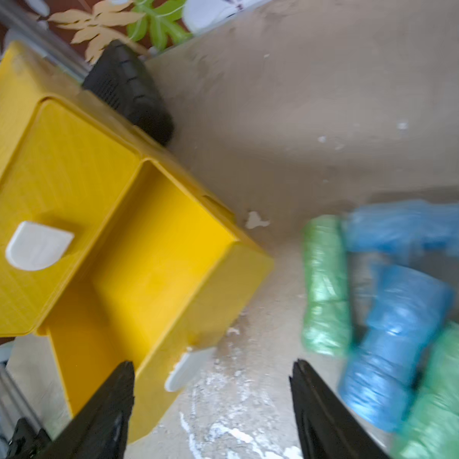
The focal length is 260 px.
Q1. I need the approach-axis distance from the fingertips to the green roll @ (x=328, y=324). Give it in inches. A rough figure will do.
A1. Around 3 in to go.

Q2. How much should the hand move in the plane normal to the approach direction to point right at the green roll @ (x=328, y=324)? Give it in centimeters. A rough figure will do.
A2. Go 9 cm right and 6 cm down.

